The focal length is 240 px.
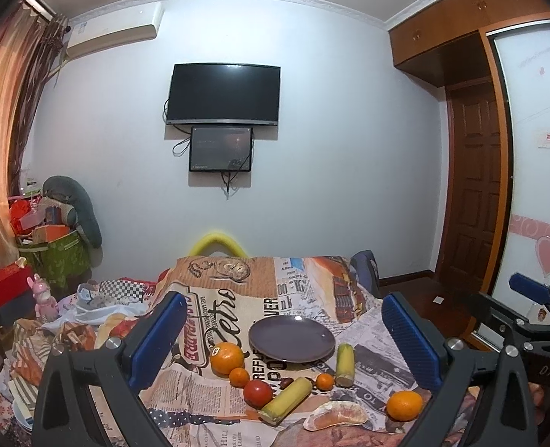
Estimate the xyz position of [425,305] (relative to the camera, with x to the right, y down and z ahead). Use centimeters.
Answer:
(123.3, 67.4, 155.6)

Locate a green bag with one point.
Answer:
(55, 254)

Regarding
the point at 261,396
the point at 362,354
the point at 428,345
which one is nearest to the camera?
the point at 428,345

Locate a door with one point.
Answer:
(475, 193)

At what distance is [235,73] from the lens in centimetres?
127.8

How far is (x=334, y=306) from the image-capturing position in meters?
0.627

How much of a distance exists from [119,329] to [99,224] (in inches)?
51.74

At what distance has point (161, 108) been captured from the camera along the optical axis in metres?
1.283

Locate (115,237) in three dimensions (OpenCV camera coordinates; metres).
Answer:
(-1.120, 0.096, 1.364)

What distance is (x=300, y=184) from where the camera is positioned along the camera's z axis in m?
1.578

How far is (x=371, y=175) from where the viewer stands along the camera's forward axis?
66.11 inches

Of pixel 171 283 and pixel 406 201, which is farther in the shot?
pixel 406 201

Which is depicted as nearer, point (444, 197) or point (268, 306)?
point (268, 306)

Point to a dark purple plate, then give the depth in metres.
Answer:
(291,338), 0.489 metres

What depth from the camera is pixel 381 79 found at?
5.055 ft

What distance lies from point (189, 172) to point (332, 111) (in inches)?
42.49

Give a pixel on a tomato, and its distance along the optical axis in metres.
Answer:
(258, 393), 0.296 metres

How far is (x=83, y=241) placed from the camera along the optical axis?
1208 mm

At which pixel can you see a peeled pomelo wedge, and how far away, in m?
(336, 415), 0.260 m

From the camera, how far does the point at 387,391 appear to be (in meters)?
0.312

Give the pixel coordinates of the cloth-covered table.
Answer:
[223, 285]

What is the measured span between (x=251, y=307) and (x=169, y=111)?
1264mm

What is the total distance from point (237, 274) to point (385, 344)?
20.20 inches
